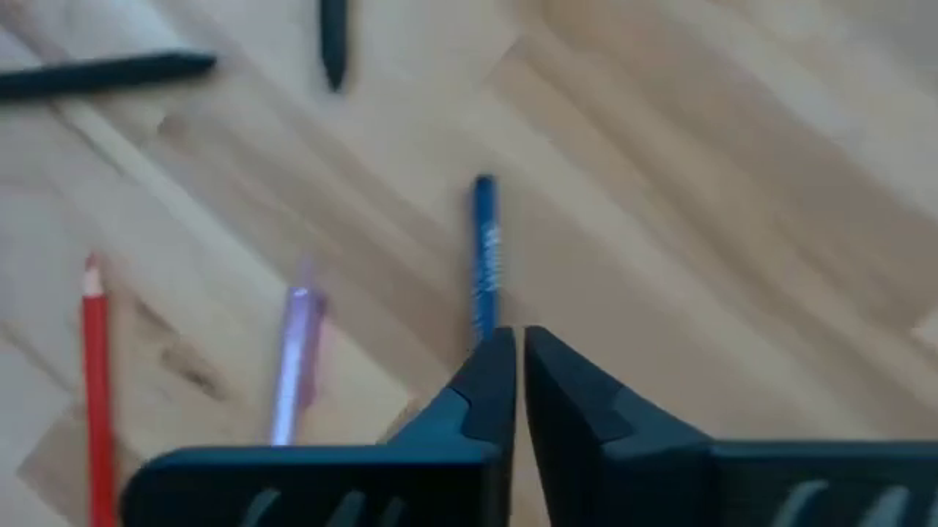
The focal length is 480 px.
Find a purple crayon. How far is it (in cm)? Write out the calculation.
Location: (296, 344)
Opposite edges: (280, 361), (315, 365)
Apparent size = sqrt((315 - 280)^2 + (365 - 361)^2) = 35 px
Physical size ≈ 1.3 cm
Distance from the camera = focal length * physical size / apparent size = 480 * 1.3 / 35 = 17.8 cm
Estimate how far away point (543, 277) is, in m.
0.17
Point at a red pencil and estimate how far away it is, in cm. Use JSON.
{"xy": [95, 368], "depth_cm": 18.5}
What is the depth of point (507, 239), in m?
0.17
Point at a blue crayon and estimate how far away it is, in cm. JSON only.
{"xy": [484, 255], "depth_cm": 17.2}
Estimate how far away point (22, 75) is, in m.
0.19
